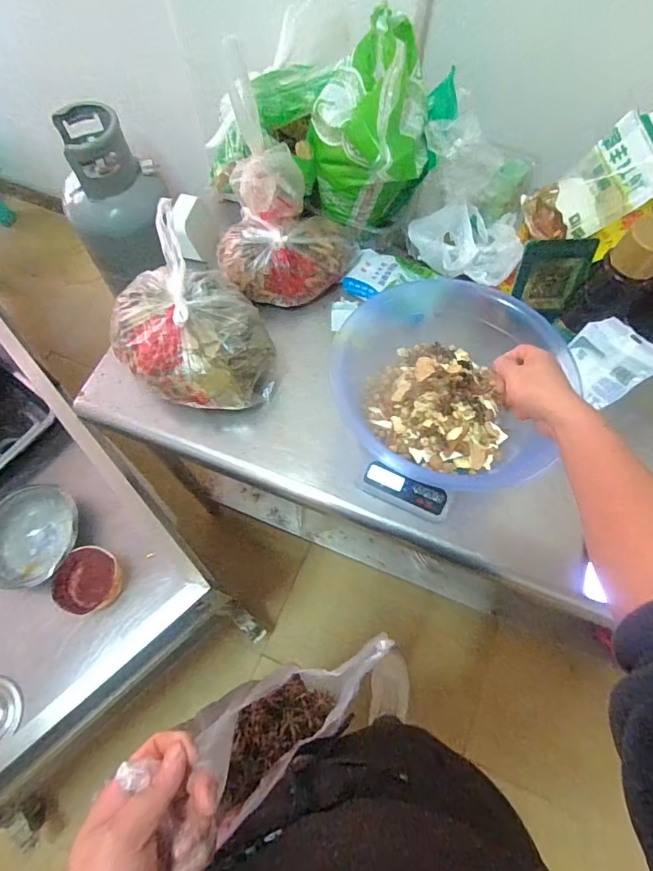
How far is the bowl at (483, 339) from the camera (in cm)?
64.1
